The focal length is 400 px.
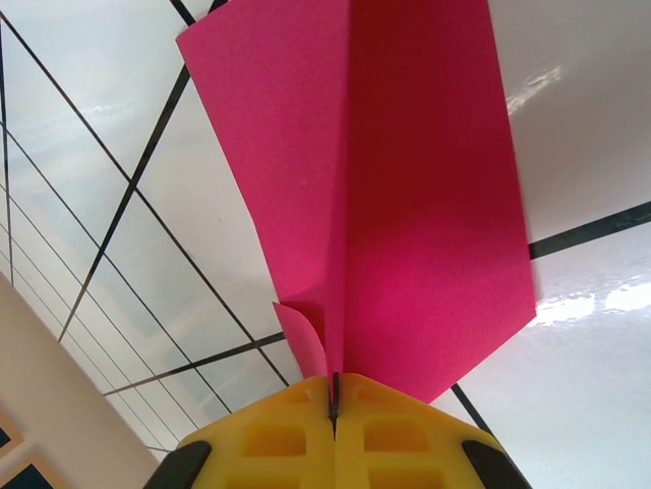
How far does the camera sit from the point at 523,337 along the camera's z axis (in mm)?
109

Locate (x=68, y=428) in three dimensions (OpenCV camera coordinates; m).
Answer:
(-0.373, 0.261, 0.578)

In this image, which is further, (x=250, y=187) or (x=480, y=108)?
(x=250, y=187)

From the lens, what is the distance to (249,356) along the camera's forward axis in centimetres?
21.8

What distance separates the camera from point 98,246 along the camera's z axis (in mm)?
270

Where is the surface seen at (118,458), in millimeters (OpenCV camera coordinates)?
(-310, 315, 597)

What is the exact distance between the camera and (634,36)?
2.60 inches

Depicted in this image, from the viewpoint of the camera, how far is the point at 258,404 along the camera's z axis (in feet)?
0.247

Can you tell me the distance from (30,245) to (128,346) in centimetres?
14.2

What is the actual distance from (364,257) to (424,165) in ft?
0.113

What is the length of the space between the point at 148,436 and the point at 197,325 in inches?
15.94

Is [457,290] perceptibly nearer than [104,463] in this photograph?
Yes

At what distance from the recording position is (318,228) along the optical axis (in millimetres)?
133

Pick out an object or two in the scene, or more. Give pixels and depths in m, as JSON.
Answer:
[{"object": "sheet", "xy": [407, 173], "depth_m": 0.101}]

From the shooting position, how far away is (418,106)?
3.60 inches

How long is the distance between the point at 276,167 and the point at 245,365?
137 mm

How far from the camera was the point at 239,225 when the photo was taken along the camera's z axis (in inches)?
6.31

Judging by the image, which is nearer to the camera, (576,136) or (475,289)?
(576,136)
